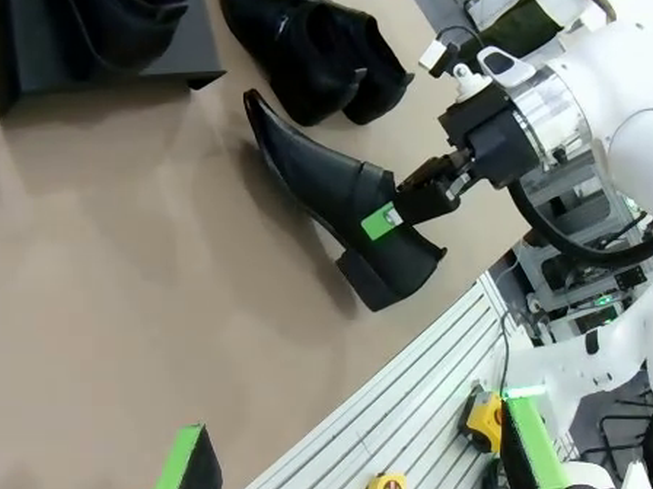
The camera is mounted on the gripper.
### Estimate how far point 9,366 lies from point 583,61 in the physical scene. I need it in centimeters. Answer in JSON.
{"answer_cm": 54.8}

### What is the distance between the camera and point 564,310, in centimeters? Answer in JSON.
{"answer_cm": 275.5}

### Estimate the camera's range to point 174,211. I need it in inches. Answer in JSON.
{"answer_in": 19.2}

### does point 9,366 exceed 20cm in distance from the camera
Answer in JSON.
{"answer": true}

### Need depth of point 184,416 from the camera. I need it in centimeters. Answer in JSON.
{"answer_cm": 41.5}

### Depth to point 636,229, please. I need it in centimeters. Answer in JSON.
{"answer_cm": 234.0}

